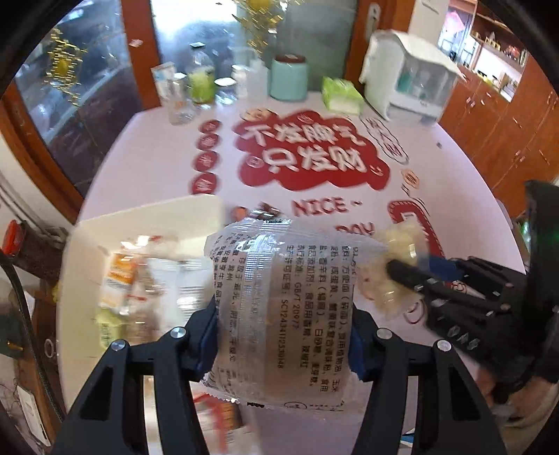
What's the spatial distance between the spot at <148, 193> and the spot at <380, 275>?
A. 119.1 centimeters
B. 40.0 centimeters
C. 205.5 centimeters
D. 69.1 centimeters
B
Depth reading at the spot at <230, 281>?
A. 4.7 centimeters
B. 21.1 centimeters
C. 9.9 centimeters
C
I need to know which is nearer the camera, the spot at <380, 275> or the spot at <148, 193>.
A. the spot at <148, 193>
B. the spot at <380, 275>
B
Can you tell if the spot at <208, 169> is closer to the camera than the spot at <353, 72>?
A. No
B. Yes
B
